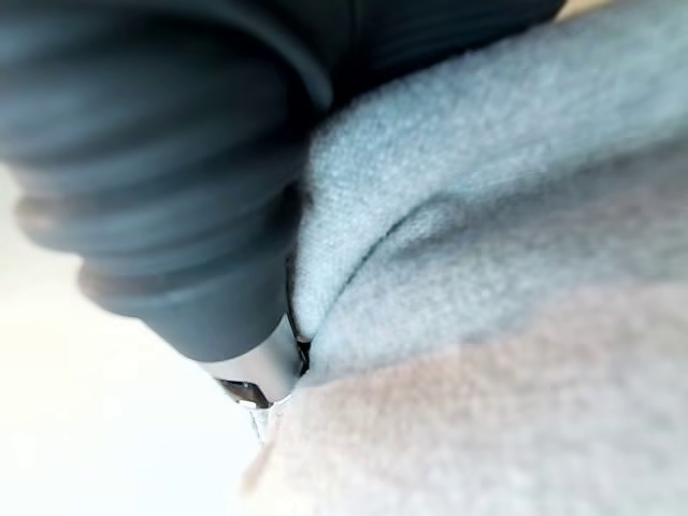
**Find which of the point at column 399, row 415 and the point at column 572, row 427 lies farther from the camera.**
the point at column 399, row 415

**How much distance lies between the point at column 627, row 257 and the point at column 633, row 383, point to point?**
32mm

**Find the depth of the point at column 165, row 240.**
61mm

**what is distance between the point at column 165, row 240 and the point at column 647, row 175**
125mm

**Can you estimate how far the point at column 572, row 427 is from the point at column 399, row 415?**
49mm

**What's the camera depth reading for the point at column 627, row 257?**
84mm

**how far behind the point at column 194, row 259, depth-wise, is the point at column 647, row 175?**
24mm

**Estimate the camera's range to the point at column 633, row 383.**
73mm

